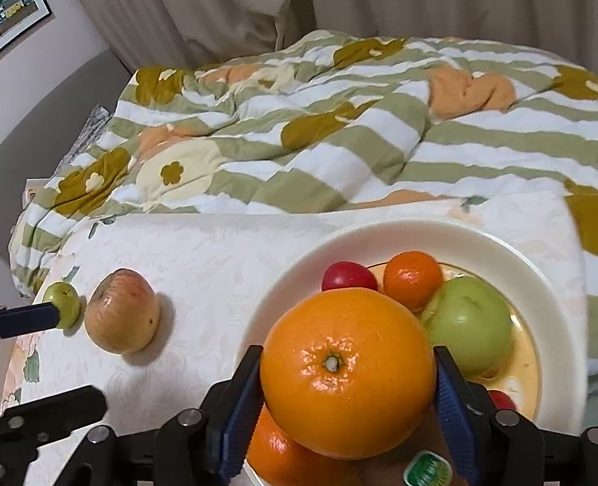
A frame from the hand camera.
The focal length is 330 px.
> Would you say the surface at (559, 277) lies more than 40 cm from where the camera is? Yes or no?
No.
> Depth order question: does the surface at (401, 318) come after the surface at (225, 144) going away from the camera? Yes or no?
No.
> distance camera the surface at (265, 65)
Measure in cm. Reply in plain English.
Looks like 99.8 cm.
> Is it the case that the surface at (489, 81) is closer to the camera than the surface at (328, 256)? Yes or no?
No.
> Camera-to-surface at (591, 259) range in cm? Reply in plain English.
It's roughly 26.0 cm from the lens.
